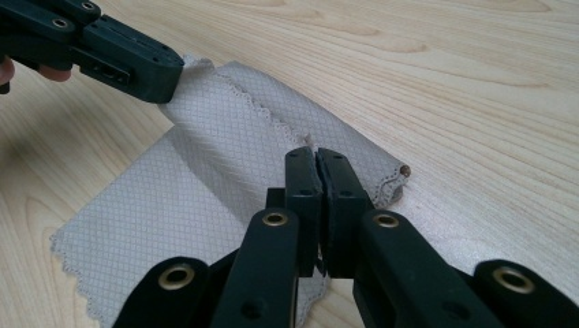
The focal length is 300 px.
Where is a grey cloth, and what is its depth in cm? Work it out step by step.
Location: (175, 208)
Opposite edges: (54, 233), (330, 113)
Apparent size = √((330 - 54)² + (233 - 113)²) = 301 px
True size ≈ 16.5 cm
Distance = focal length · true size / apparent size = 300 · 16.5 / 301 = 16.4 cm
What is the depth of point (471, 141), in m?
0.144
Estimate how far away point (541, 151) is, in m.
0.135
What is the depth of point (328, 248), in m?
0.079
